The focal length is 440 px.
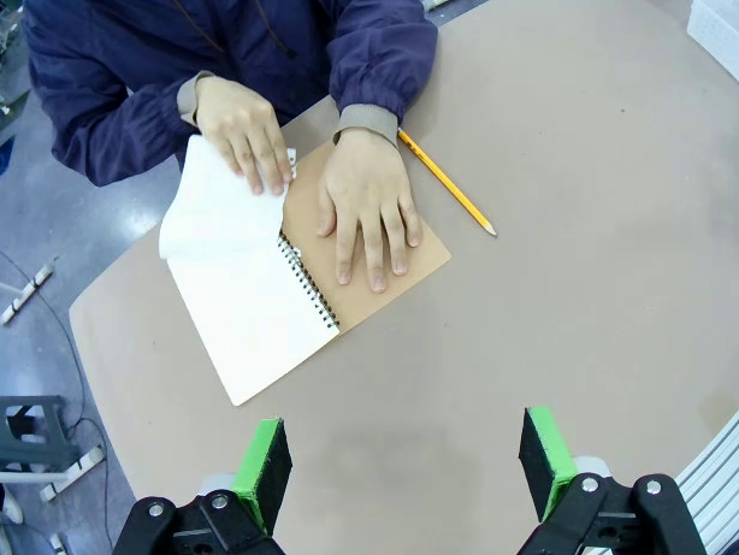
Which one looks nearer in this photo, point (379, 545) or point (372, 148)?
point (379, 545)

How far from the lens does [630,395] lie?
1.174 ft

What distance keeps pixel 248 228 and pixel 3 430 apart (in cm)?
155.3

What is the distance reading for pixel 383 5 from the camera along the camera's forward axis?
1.489ft

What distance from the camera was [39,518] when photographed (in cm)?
139.4

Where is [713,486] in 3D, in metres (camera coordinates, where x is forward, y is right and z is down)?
(0.306, 0.353, 0.212)

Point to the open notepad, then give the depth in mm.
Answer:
(259, 325), 458 mm

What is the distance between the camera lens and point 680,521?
0.219 ft

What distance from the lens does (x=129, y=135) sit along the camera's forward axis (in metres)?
0.447

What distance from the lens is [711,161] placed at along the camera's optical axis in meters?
0.396

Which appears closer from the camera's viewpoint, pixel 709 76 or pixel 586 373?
pixel 586 373

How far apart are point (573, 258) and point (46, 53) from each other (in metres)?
0.658

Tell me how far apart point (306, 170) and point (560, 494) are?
464 millimetres

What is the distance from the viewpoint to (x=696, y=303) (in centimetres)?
36.4

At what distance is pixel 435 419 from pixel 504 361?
8.6cm

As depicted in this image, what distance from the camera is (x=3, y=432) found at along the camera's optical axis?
44.97 inches

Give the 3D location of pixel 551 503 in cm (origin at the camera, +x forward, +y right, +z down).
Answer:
(9.4, 4.7, 5.7)

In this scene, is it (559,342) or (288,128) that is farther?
(288,128)
